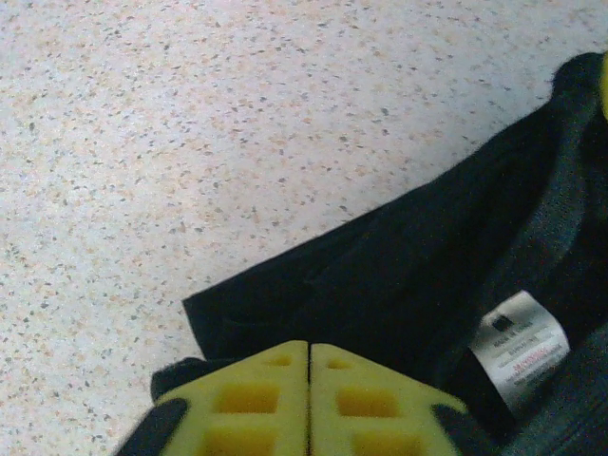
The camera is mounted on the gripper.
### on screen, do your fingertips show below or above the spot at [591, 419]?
above

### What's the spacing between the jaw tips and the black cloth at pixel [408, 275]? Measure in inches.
approximately 2.8 inches

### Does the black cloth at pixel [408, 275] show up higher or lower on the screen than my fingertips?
higher

